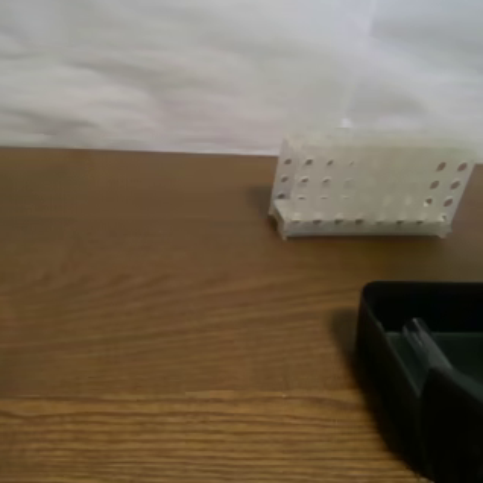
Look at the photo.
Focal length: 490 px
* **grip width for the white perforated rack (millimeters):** 100
